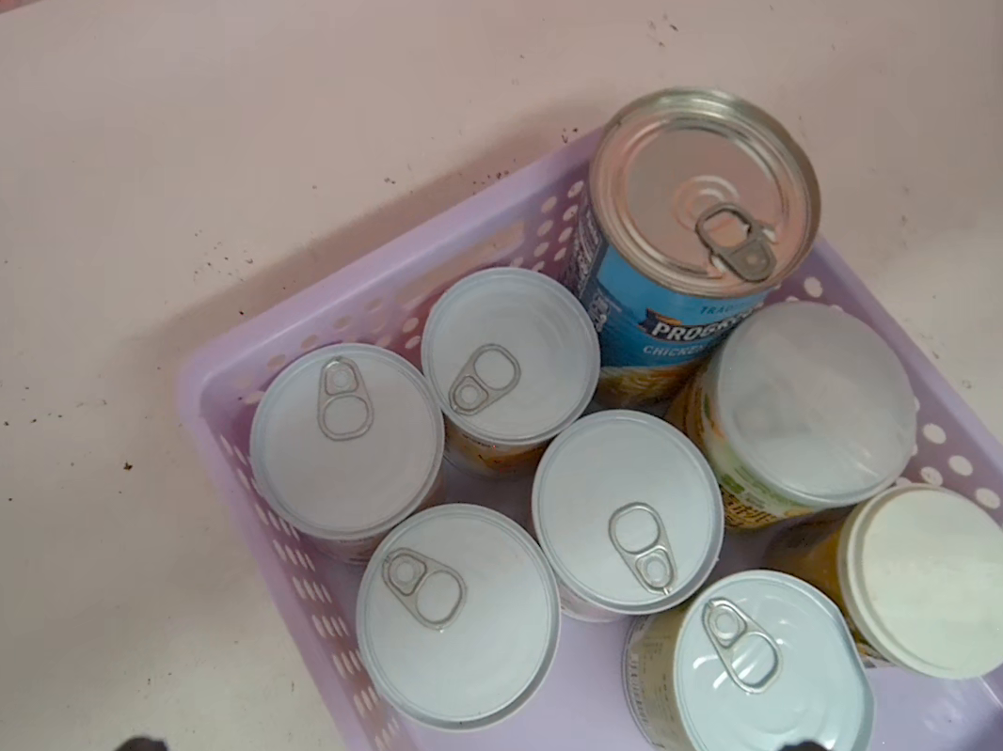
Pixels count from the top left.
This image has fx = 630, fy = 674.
The white-lidded can located at (x=626, y=507) is approximately 7.5 centimeters in width.
